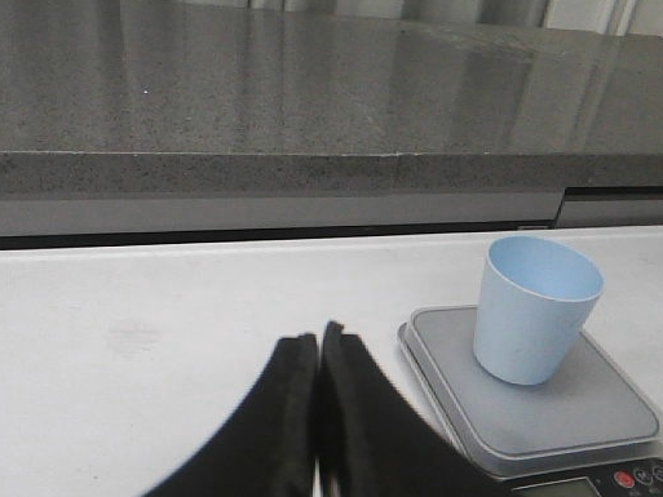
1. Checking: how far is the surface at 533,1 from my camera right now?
~1.268 meters
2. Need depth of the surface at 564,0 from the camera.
~1.275 meters
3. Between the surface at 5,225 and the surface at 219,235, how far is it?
~0.189 meters
